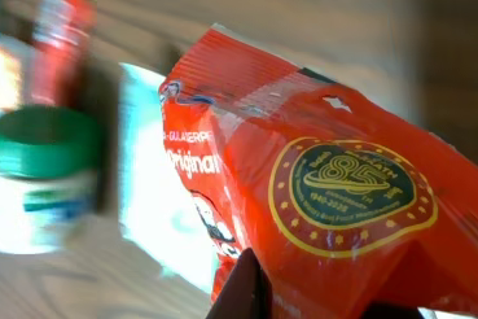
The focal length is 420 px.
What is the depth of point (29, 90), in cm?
30.8
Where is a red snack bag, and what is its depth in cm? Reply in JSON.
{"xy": [372, 218], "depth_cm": 7.1}
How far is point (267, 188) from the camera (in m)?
0.081
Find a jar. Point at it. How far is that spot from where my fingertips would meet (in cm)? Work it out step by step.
Where the fingertips would meet: at (299, 282), depth ≈ 9.5 cm
Jar: at (47, 136), depth ≈ 26.2 cm
Ahead = object depth − fingertip depth = 26.2 − 9.5 = 16.7 cm
Right of the fingertips ≈ -15.9 cm
Down from the fingertips ≈ -2.9 cm
Total distance = √(ahead² + right² + down²) = √(16.7² + (-15.9)² + (-2.9)²) = 23.2 cm
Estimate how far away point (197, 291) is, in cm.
28.4
